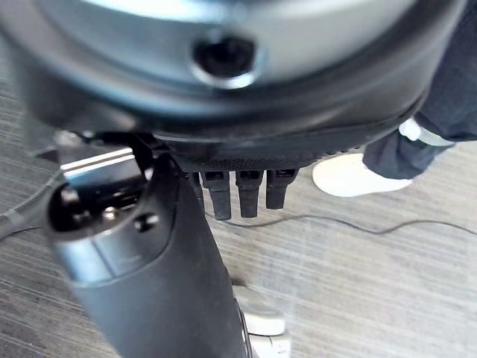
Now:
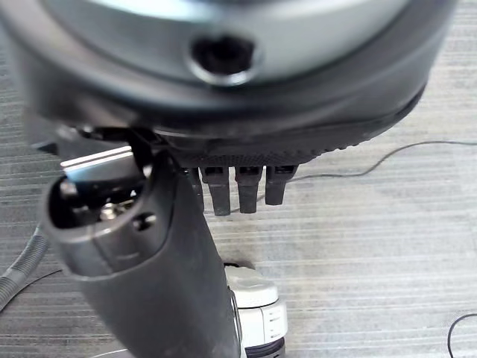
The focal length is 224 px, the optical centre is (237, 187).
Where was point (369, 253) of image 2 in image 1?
[362, 313]
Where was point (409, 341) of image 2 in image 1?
out of view
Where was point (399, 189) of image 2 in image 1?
[409, 259]
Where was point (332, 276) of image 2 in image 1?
[320, 324]
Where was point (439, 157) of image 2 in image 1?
[454, 242]
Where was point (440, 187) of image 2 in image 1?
[447, 271]
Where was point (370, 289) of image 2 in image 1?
[353, 350]
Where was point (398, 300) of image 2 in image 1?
out of view
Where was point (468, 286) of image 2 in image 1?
out of view
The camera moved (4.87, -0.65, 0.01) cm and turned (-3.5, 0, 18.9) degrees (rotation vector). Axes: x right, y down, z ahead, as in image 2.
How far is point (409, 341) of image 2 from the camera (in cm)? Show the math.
Match in image 1: out of view, so can't triangulate
Depth by eye ≈ 47.1 cm
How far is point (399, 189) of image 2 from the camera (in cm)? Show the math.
Match in image 1: (409, 259)
Lens distortion: small
Without the rotation = (409, 259) rotated by (3.5, 0, -18.9) degrees = (419, 186)
Disparity in x = 419 - 399 = 20 px
Pixels from centre = 419 - 237 = 182 px
Depth = (focal length · move right - pixels from centre · move ahead) / disparity = (224 · 4.87 - 182 · 0.01) / 20 = (1090.88 - 1.82) / 20 = 1089.06 / 20 = 54.5 cm
